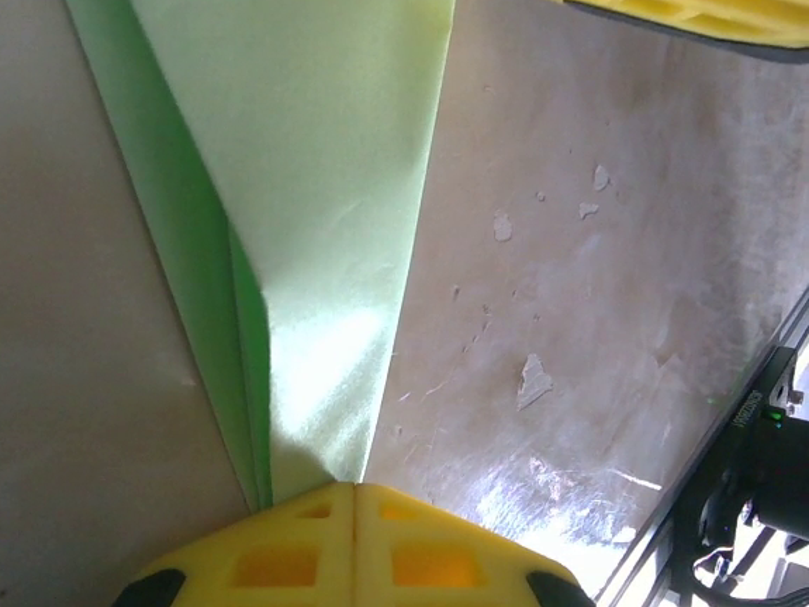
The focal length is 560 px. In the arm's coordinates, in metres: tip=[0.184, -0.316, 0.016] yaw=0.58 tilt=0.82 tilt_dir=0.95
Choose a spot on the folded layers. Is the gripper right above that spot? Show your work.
Folded layers: pixel (317, 179)
Going straight down, the gripper lands at: (339, 504)
Offset right in the image ≈ -0.008 m
Offset up in the image ≈ 0.054 m
Image right, in the arm's axes = (cos(yaw), sin(yaw)) = (cos(0.58), sin(0.58)) = (0.836, 0.548)
Image up, in the arm's axes = (-sin(yaw), cos(yaw)) = (-0.548, 0.836)
Move = offset right × image right + offset up × image up = -0.008 × (0.836, 0.548) + 0.054 × (-0.548, 0.836) = (-0.036, 0.041) m
Goal = tip + move = (0.184, -0.316) + (-0.036, 0.041) = (0.148, -0.275) m
Distance to move = √((-0.036)² + 0.041²) = 0.055 m
Lined up (within 0.02 m)? 0.055 ≥ 0.02, so no
